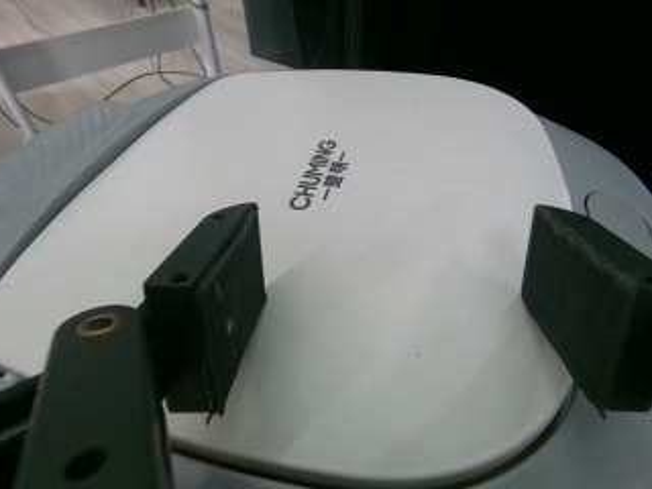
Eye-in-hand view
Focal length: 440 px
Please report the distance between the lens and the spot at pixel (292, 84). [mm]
203
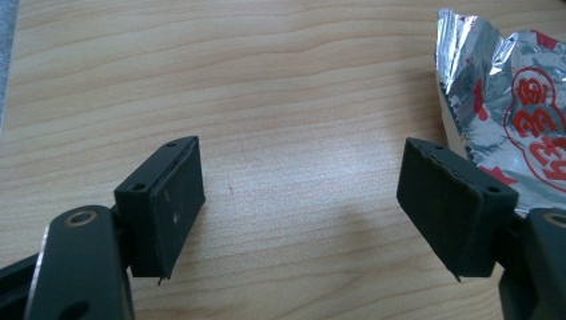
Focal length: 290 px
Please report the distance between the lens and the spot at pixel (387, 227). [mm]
117
